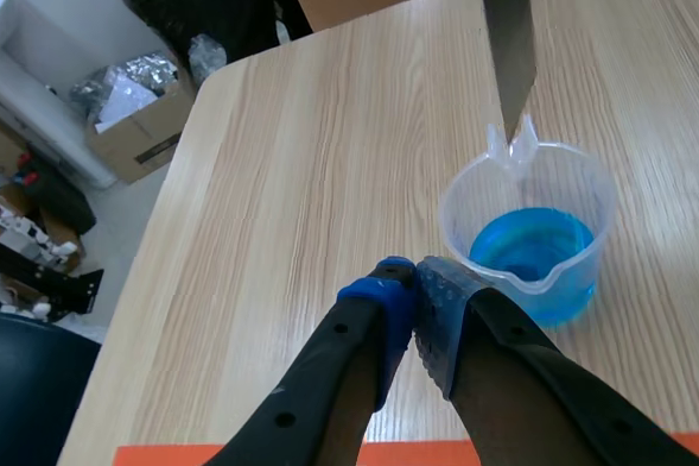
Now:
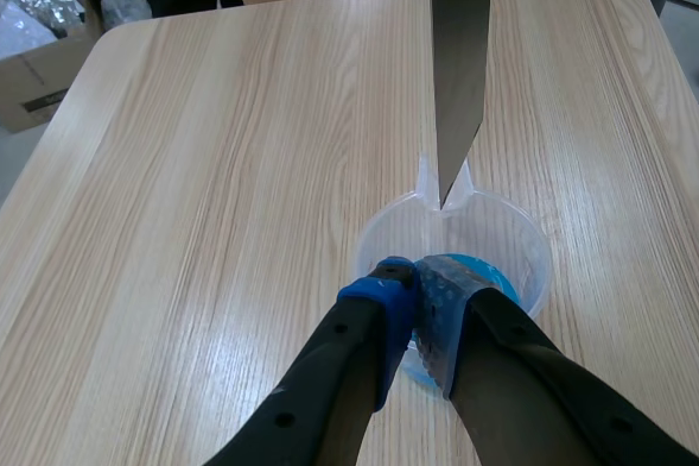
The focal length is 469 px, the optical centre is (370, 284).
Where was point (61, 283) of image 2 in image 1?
[198, 281]
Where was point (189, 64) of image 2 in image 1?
[277, 90]
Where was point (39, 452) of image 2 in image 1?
[200, 410]
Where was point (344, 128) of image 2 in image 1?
[418, 120]
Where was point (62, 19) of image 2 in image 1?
[160, 80]
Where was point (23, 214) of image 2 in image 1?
[162, 232]
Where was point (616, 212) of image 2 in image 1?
[689, 151]
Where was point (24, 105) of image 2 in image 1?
[137, 158]
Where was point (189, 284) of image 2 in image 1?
[300, 269]
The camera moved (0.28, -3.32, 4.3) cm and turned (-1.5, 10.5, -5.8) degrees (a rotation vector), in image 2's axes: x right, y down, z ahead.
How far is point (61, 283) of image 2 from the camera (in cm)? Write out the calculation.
Same point in image 1: (198, 281)
Lens distortion: small
Corrected for the turn = (198, 281) rotated by (1.5, -10.5, 5.8) degrees = (94, 244)
Disparity in y = 244 - 283 = -39 px
Pixels from centre = 244 - 284 = -40 px
Depth = (focal length * move down - pixels from centre * move ahead) / disparity = (469 * (-3.32) - (-40) * 4.3) / (-39) = (-1557.08 - (-172)) / (-39) = -1385.08 / (-39) = 35.5 cm
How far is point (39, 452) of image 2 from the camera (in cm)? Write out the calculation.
Same point in image 1: (200, 410)
Lens distortion: small
Corrected for the turn = (200, 410) rotated by (1.5, -10.5, 5.8) degrees = (83, 384)
Disparity in y = 384 - 452 = -68 px
Pixels from centre = 384 - 284 = 100 px
Depth = (focal length * move down - pixels from centre * move ahead) / disparity = (469 * (-3.32) - 100 * 4.3) / (-68) = (-1557.08 - 430) / (-68) = -1987.08 / (-68) = 29.2 cm
